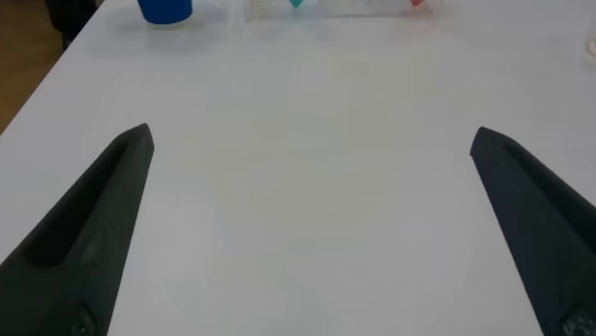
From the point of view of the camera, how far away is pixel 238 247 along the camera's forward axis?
26.6 cm

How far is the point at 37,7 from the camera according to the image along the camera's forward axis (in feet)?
7.22

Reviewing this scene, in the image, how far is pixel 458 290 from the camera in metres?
0.25

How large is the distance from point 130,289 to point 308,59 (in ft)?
0.94

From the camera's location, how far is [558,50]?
449 millimetres

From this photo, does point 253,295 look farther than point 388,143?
No

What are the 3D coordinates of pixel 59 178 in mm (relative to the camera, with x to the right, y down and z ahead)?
(-183, 8, 307)

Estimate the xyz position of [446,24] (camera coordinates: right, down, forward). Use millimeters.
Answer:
(174, -169, 488)

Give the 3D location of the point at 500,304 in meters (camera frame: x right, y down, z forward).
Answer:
(0.116, 0.078, 0.243)

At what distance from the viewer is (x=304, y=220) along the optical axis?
0.28m

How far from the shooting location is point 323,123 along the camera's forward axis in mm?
355

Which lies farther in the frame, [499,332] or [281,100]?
[281,100]

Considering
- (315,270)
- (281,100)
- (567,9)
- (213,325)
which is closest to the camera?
(213,325)

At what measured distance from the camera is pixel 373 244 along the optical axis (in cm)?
26.9

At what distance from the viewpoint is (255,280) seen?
0.25 metres

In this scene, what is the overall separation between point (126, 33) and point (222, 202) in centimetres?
29.0

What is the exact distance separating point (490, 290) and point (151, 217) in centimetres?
22.0

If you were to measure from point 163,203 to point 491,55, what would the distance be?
1.197 feet

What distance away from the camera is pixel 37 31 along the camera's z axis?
1.99 m

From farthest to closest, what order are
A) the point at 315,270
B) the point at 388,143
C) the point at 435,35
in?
1. the point at 435,35
2. the point at 388,143
3. the point at 315,270

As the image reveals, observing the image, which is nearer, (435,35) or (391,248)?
(391,248)

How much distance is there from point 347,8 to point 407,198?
310mm
